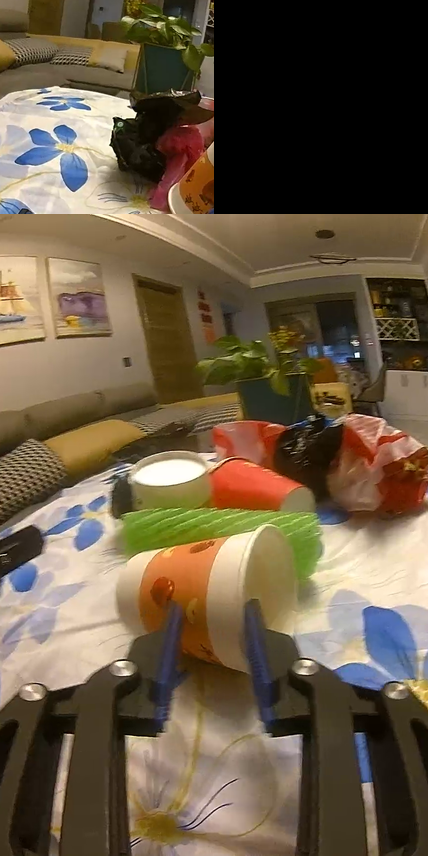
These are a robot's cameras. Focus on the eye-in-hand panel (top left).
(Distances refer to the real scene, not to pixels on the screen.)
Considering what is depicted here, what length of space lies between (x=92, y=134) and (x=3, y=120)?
0.129m

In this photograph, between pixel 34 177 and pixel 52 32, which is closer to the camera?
pixel 34 177

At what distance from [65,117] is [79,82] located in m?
1.400

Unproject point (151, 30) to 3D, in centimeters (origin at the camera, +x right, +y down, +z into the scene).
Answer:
(11.5, -20.9, 63.2)

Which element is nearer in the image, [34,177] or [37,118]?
[34,177]

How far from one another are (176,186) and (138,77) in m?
0.552

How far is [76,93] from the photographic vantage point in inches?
20.93

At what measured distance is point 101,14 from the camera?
5156 millimetres

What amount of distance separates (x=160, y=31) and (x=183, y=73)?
138mm

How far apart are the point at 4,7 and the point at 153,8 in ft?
7.052

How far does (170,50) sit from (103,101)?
27.6 centimetres

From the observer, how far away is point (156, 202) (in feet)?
0.739

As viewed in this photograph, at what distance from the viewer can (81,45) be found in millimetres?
2435

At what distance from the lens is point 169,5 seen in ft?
15.813

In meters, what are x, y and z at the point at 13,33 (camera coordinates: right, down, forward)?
(-0.918, -0.750, 2.224)

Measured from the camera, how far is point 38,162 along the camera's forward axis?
0.246m

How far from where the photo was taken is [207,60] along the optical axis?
4.741 meters

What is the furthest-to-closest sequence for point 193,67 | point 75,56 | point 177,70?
point 75,56, point 177,70, point 193,67

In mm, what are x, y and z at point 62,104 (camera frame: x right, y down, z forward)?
(-78, -5, 424)

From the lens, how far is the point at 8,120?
1.079ft

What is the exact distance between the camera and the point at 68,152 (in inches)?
10.87

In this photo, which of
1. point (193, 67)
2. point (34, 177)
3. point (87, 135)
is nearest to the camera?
point (34, 177)

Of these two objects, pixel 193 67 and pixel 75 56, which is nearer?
pixel 193 67
